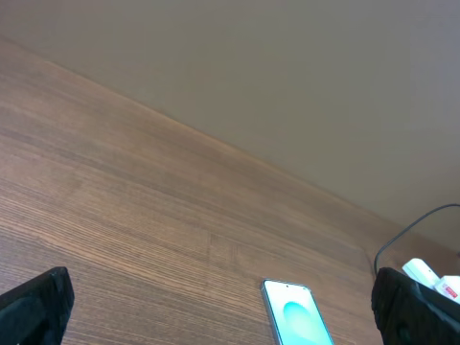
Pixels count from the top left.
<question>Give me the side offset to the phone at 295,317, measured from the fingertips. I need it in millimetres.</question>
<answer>75 millimetres right.</answer>
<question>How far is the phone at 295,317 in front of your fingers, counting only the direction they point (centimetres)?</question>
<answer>Roughly 16.1 centimetres.</answer>
